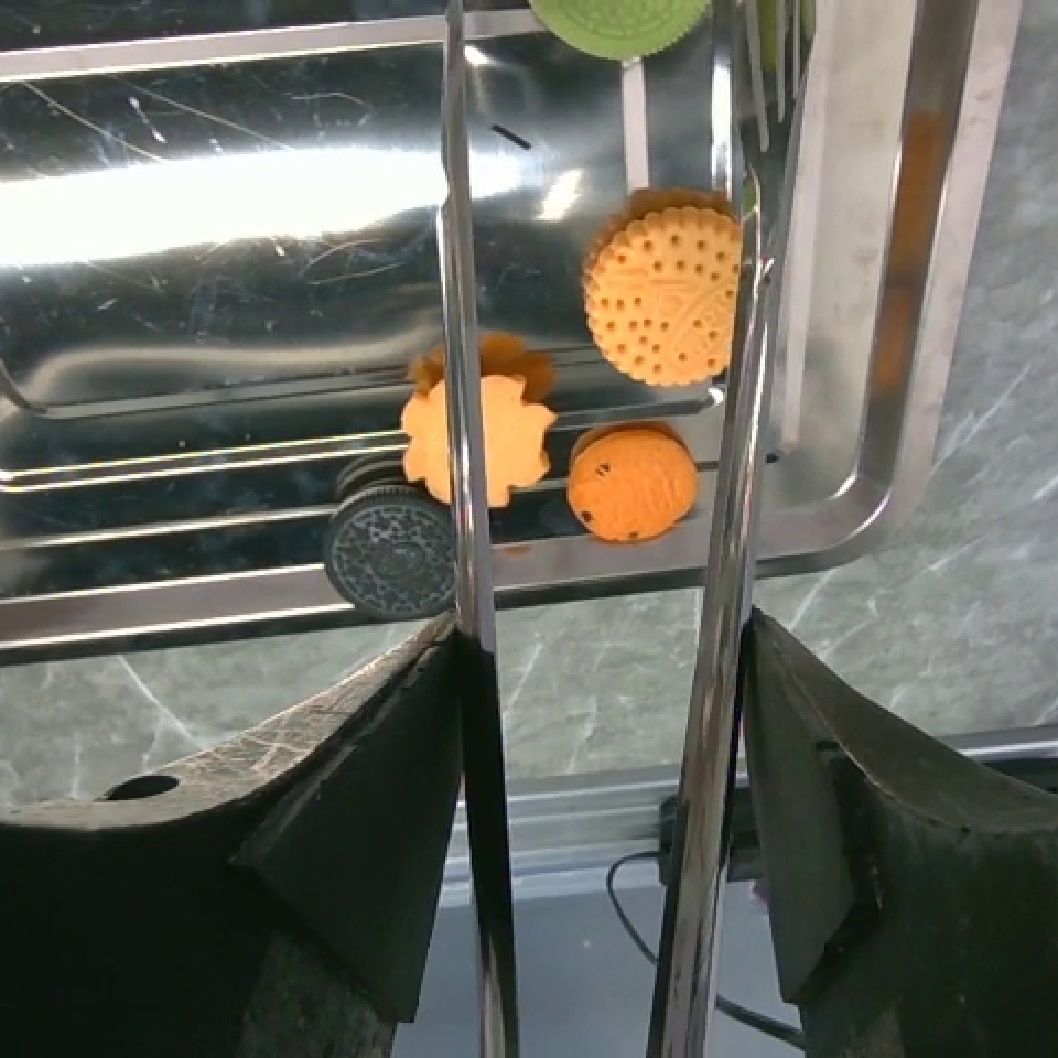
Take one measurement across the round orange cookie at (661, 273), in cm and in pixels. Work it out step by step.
Physical span ≈ 4.8 cm
Edge pixels: (655, 386), (665, 208)
Span in the image = sqrt((665 - 655)^2 + (386 - 208)^2) = 178 px
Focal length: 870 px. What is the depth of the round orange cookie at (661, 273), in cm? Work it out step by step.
Depth = focal length * physical span / span in the image = 870 * 4.8 / 178 = 23.5 cm
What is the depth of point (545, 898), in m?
0.442
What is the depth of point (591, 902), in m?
0.452
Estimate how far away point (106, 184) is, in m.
0.205
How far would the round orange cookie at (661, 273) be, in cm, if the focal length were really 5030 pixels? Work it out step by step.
Depth = focal length * physical span / span in the image = 5030 * 4.8 / 178 = 135.6 cm
